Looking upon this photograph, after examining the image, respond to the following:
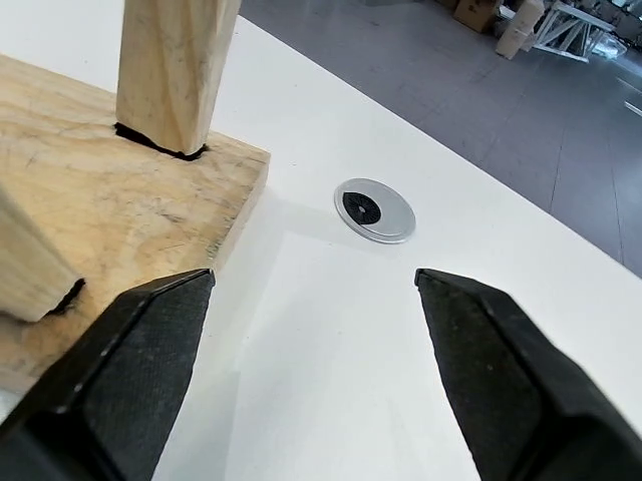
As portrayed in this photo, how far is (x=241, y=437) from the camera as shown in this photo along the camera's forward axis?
0.11 meters

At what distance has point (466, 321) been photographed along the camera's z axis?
2.80 inches

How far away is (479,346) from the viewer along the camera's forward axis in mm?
66

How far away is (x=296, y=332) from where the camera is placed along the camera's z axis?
144 mm

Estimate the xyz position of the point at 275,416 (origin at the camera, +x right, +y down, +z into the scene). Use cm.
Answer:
(-1.7, 6.2, 12.1)

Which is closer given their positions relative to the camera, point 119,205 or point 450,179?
point 119,205

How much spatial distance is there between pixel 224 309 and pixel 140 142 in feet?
0.31

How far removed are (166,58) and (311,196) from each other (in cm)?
10.5

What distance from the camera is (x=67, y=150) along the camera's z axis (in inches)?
5.35

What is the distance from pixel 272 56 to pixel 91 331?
33.3 cm

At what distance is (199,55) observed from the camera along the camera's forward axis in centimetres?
12.6

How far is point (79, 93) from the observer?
160mm

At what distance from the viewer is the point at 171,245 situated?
124 millimetres

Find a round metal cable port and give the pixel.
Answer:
[373, 210]

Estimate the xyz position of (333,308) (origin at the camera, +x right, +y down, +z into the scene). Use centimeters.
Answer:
(0.8, 2.5, 15.8)

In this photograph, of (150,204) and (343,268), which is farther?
(343,268)

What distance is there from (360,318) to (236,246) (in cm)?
7.6

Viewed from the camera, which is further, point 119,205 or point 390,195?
point 390,195
